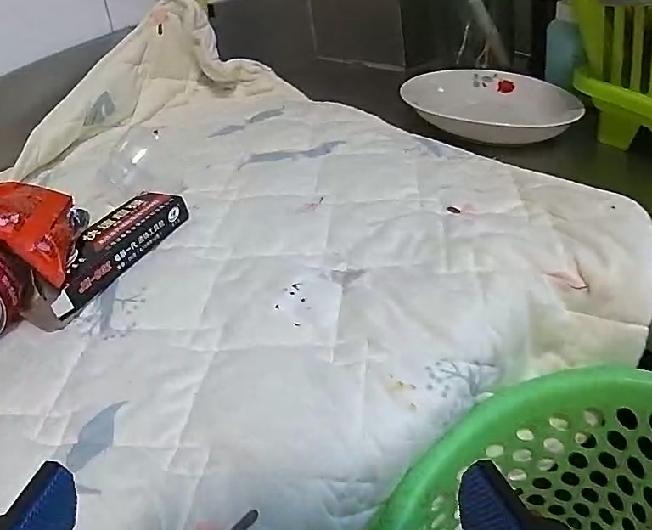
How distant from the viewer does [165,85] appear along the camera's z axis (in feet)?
1.896

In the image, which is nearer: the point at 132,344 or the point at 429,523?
the point at 429,523

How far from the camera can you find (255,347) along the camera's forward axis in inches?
10.07

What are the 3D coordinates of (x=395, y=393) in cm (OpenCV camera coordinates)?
(3.2, 5.7, 22.8)

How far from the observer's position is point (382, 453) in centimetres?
21.1

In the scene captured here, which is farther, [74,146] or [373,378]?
[74,146]

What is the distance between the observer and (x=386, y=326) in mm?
259

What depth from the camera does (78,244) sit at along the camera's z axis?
1.055 feet

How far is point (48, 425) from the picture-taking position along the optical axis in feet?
0.728

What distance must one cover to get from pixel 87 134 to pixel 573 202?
483mm

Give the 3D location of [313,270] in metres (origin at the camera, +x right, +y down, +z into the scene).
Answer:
(-0.007, 0.003, 0.302)

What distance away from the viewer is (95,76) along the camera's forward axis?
0.513 m

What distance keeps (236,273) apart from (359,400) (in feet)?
0.394

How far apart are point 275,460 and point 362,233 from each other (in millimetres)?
168

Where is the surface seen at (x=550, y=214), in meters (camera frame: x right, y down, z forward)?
(0.150, -0.036, 0.327)

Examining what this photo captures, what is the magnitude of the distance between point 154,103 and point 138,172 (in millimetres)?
166

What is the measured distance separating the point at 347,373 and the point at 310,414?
28 millimetres

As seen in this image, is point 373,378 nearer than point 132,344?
Yes

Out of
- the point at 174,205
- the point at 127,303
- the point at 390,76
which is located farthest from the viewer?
the point at 390,76

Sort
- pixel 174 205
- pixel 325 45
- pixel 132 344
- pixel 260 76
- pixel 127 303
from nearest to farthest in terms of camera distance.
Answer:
pixel 132 344 → pixel 127 303 → pixel 174 205 → pixel 260 76 → pixel 325 45

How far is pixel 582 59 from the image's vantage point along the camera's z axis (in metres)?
0.498

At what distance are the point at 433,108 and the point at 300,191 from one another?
0.206 meters

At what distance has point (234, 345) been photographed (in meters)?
0.258
